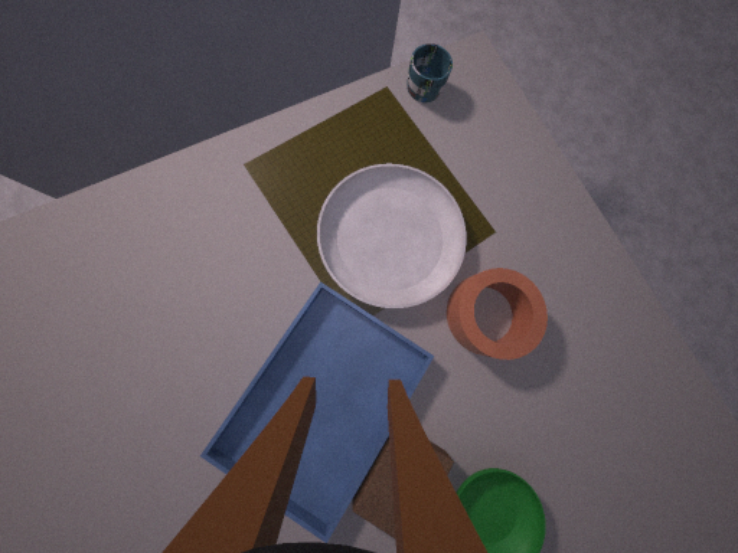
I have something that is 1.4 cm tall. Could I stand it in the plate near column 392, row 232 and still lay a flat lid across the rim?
yes
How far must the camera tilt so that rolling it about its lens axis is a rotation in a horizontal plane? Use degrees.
11°
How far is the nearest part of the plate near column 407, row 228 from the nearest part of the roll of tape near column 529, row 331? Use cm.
1.4 cm
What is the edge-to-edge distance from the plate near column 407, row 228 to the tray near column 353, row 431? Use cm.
0.7 cm
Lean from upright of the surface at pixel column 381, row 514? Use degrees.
90°
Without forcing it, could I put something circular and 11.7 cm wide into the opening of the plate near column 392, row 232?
yes
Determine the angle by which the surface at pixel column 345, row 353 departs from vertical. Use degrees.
90°
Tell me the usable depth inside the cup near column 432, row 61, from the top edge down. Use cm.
4.3 cm
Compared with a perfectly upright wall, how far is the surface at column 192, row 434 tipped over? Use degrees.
90°
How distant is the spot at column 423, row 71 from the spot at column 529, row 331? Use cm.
42.1 cm
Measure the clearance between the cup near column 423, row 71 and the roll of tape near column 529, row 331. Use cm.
27.7 cm
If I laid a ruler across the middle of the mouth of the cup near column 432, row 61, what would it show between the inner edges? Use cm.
5.5 cm
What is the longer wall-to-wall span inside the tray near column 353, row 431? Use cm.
22.9 cm
